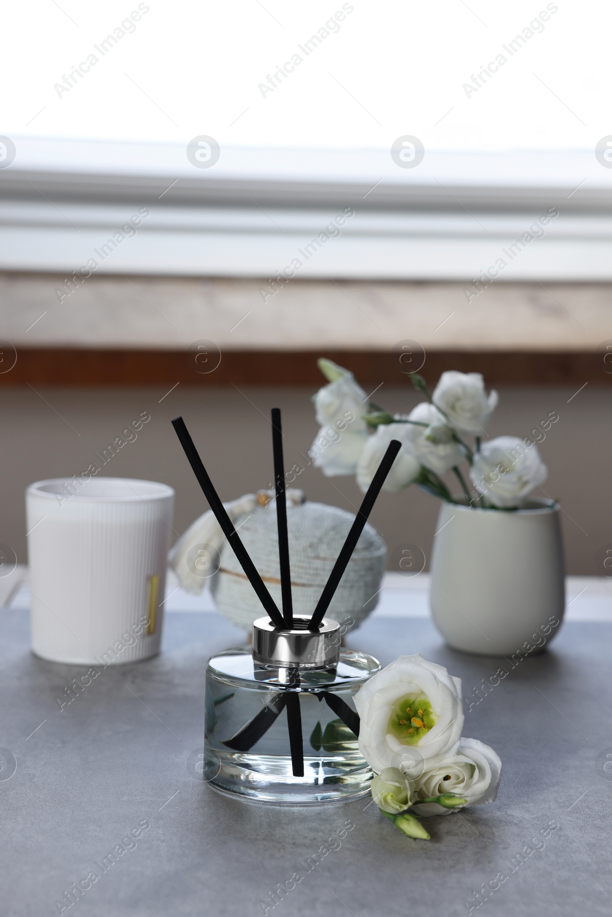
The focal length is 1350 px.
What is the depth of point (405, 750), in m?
0.56
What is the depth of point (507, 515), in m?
0.77
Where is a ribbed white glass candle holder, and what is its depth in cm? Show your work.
Pixel: (97, 568)
Opposite edges: (92, 663), (103, 478)
Apparent span = √((103 − 92)² + (663 − 478)²) = 185 px
Actual span ≈ 10.1 cm
Depth = focal length × actual span ÷ apparent span = 1350 × 10.1 ÷ 185 = 73.7 cm
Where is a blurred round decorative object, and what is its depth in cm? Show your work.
Pixel: (304, 552)
Opposite edges: (171, 550), (383, 567)
Apparent span = √((383 − 171)² + (567 − 550)²) = 213 px
Actual span ≈ 12.1 cm
Depth = focal length × actual span ÷ apparent span = 1350 × 12.1 ÷ 213 = 76.7 cm
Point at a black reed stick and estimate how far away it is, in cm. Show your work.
Pixel: (283, 521)
Opposite edges: (275, 407), (288, 629)
Apparent span = √((288 − 275)² + (629 − 407)²) = 222 px
Actual span ≈ 10.1 cm
Depth = focal length × actual span ÷ apparent span = 1350 × 10.1 ÷ 222 = 61.4 cm
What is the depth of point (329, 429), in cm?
78.9
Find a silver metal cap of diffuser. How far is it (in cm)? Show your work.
Pixel: (297, 644)
Opposite edges: (253, 643), (339, 646)
Apparent span = √((339 − 253)² + (646 − 643)²) = 86 px
Actual span ≈ 3.7 cm
Depth = focal length × actual span ÷ apparent span = 1350 × 3.7 ÷ 86 = 58.1 cm
